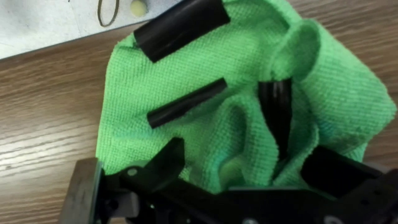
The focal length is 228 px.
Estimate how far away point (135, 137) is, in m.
0.153
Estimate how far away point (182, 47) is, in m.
0.143
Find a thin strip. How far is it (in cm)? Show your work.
Position in the image: (186, 102)
Edge pixels: (148, 122), (227, 85)
Apparent size = √((227 − 148)² + (122 − 85)²) = 87 px
Actual size ≈ 5.5 cm
Distance = focal length × actual size ÷ apparent size = 228 × 5.5 ÷ 87 = 14.4 cm
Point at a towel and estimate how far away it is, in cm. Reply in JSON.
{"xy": [239, 74], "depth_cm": 13.8}
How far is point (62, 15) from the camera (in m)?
0.811
